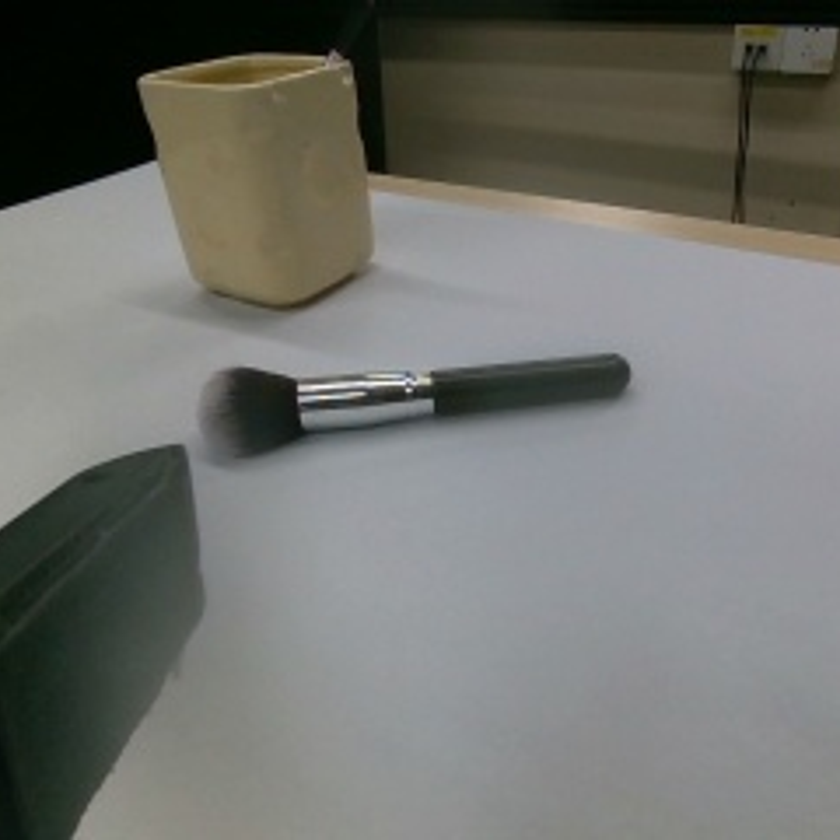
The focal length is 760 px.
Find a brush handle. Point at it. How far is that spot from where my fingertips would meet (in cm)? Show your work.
Where the fingertips would meet: at (559, 463), depth ≈ 11.2 cm
Brush handle: at (586, 376), depth ≈ 29.9 cm
Ahead = object depth − fingertip depth = 29.9 − 11.2 = 18.7 cm
Right of the fingertips ≈ 2.5 cm
Down from the fingertips ≈ -2.3 cm
Total distance = √(ahead² + right² + down²) = √(18.7² + 2.5² + (-2.3)²) = 19.0 cm
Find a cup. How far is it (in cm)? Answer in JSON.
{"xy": [250, 113], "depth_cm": 33.3}
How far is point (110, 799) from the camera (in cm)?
17.4
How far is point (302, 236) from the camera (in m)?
0.373
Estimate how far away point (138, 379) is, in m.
0.337
